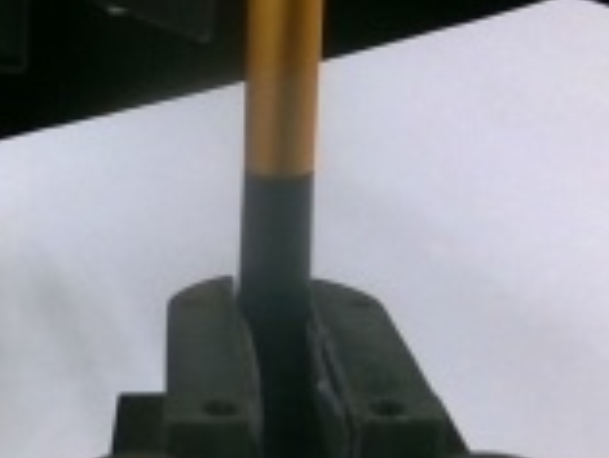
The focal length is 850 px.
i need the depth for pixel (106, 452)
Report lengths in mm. 276 millimeters
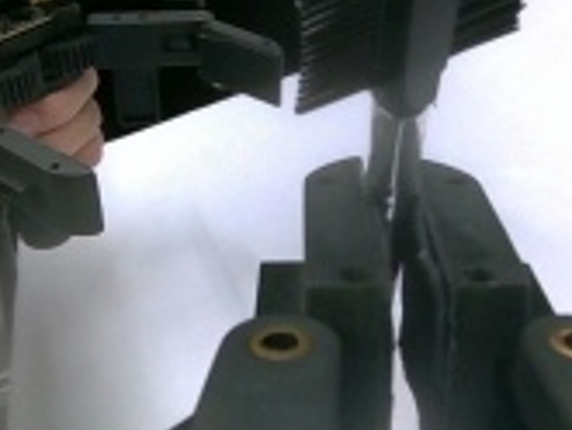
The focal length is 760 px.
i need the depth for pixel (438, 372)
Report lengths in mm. 82 millimeters
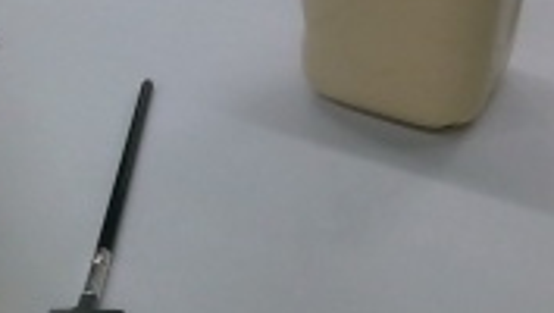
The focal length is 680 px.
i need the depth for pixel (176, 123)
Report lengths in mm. 307 millimeters
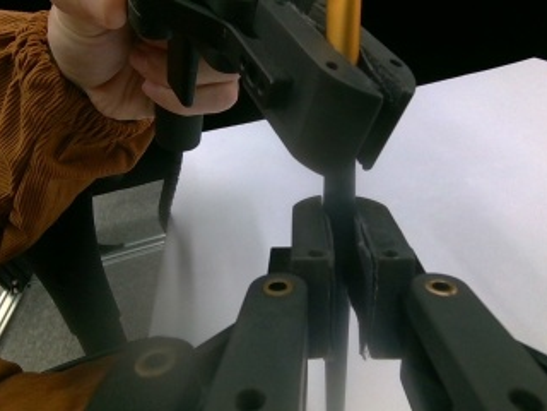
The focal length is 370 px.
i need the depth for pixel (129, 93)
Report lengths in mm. 191 millimeters
